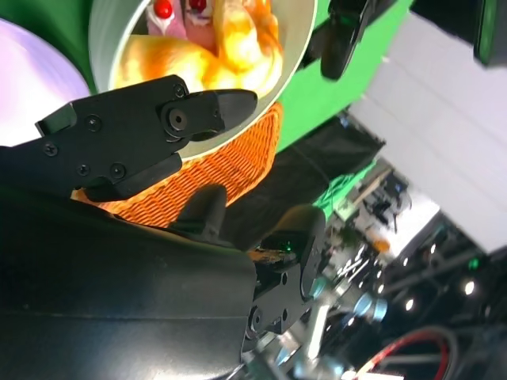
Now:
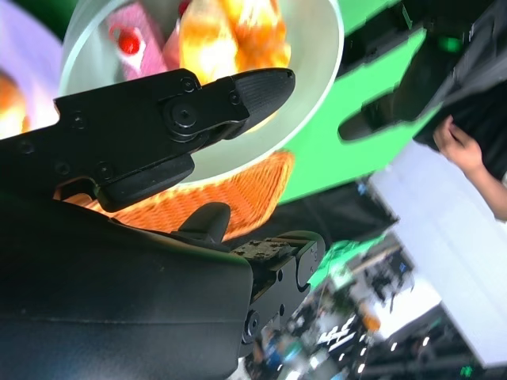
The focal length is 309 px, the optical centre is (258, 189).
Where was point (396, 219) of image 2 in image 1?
[383, 142]
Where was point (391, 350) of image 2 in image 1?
[404, 265]
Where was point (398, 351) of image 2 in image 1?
[410, 264]
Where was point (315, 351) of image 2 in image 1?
[338, 283]
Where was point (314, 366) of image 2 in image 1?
[340, 294]
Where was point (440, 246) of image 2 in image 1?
[429, 158]
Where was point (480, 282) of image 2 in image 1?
[471, 180]
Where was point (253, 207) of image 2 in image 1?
[254, 162]
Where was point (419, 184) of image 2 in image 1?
[397, 104]
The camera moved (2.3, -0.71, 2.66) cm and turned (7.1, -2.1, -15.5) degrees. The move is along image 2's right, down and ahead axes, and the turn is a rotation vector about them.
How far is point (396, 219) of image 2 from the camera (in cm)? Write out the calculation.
Same point in image 1: (383, 142)
Lens distortion: small
Without the rotation = (383, 142) rotated by (-7.1, 2.1, 15.5) degrees = (399, 217)
Parallax in x = 399 - 396 = 3 px, too small to triangulate
Depth by eye: about 117.5 cm
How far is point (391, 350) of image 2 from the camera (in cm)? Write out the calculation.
Same point in image 1: (404, 265)
Lens distortion: small
Without the rotation = (404, 265) rotated by (-7.1, 2.1, 15.5) degrees = (393, 349)
Parallax in x = 393 - 391 = 2 px, too small to triangulate
Depth by eye: about 470.6 cm
